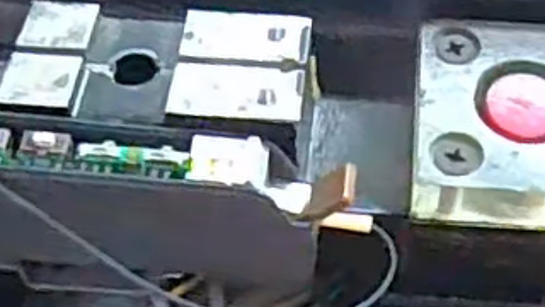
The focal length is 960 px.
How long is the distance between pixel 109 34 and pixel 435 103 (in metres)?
0.060

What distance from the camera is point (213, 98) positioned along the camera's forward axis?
0.525ft

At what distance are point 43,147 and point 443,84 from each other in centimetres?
7.2

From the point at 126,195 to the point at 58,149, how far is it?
0.043ft

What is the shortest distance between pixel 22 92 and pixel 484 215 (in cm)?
8.3

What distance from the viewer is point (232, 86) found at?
0.162 metres

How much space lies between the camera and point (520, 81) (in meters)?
0.178

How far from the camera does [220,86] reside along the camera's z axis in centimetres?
16.2

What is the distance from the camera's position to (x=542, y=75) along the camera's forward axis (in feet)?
0.587

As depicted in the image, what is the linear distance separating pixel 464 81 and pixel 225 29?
0.045m

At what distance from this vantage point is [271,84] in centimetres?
16.2

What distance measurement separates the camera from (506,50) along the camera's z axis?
0.182 meters

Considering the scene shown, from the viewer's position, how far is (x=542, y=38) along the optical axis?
0.183m

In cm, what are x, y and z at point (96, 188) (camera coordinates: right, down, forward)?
(-2.8, 0.6, 15.8)

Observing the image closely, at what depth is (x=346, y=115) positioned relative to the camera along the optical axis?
0.187m

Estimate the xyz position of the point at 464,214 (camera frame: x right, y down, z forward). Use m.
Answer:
(0.035, 0.011, 0.174)

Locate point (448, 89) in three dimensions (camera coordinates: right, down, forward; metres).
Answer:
(0.033, -0.012, 0.176)
